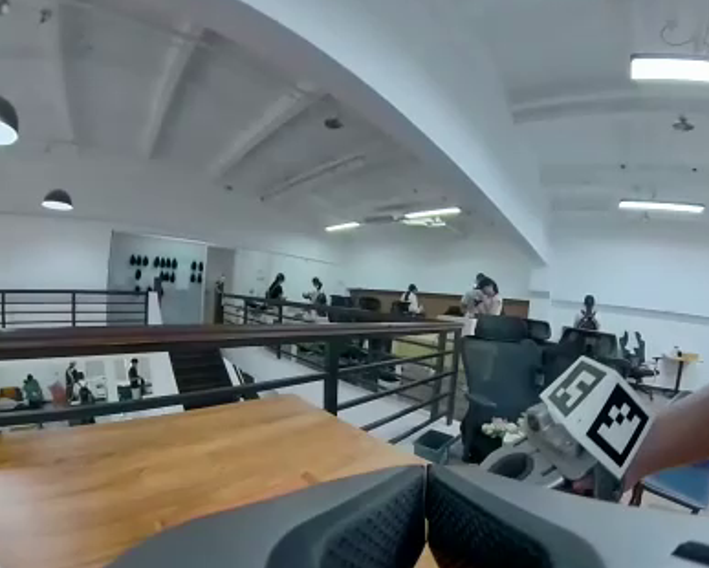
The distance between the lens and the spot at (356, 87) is 150 cm.
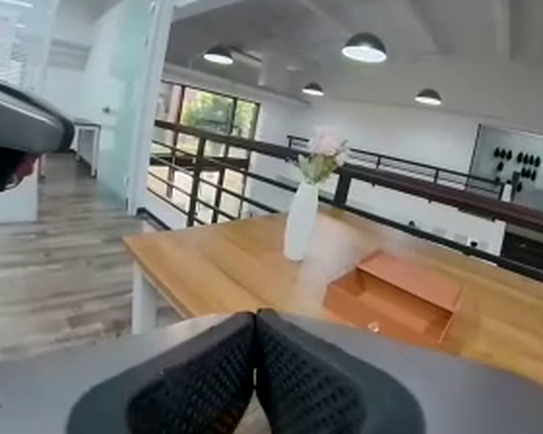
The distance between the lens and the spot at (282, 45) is 623 cm.
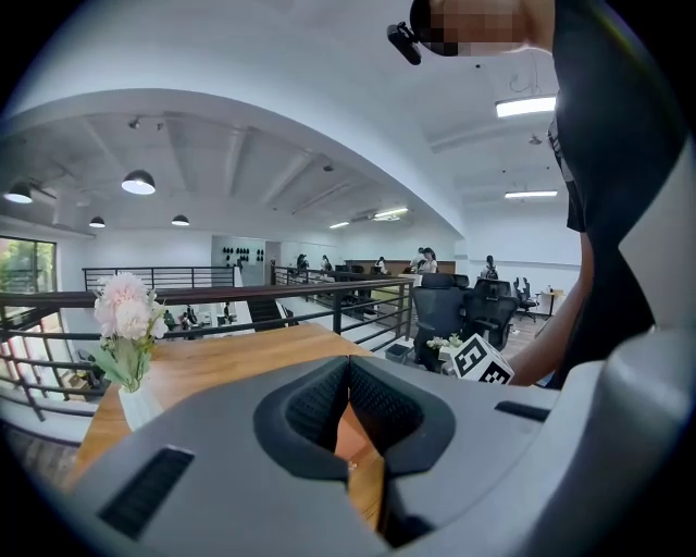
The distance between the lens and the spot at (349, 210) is 638 cm.
